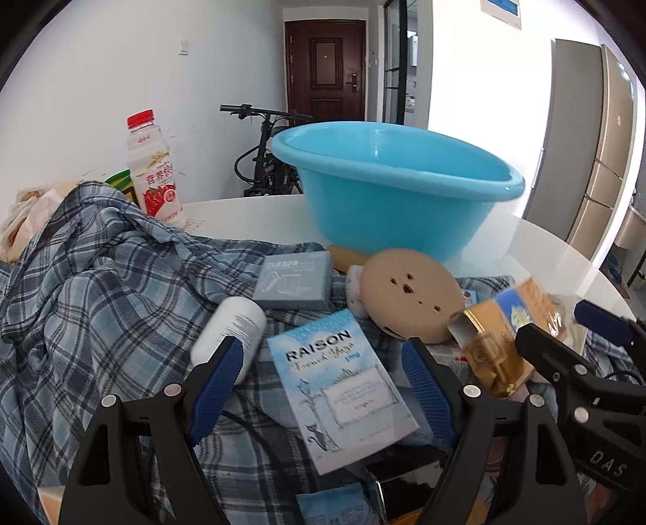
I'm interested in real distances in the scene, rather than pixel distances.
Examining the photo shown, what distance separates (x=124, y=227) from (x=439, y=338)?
13.33 inches

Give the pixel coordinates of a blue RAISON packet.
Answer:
[343, 387]

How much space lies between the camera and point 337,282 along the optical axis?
22.0 cm

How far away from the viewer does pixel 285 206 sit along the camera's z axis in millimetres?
370

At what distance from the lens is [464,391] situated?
2.64 inches

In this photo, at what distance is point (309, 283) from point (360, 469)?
14.5cm

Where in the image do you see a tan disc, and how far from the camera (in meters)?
(411, 294), 0.160 meters

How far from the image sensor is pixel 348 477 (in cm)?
10.6

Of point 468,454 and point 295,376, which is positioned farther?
point 295,376

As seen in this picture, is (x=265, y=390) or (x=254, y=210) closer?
(x=265, y=390)

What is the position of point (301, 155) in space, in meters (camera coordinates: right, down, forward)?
(-0.017, -0.093, 0.186)

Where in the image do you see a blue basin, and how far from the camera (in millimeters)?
(399, 194), 187 millimeters

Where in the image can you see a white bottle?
(229, 330)

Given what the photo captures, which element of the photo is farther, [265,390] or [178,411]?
[265,390]

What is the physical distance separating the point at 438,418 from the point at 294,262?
0.588ft

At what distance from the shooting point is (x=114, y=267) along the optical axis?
176 mm

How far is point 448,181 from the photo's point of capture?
15.5 centimetres

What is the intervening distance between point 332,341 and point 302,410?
0.151 feet

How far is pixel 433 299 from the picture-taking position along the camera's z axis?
0.505 feet

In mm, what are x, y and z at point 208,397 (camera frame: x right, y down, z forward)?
(-38, 43, 70)

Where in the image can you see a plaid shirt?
(81,291)

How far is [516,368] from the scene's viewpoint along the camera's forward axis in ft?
0.353

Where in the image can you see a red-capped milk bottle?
(151, 170)
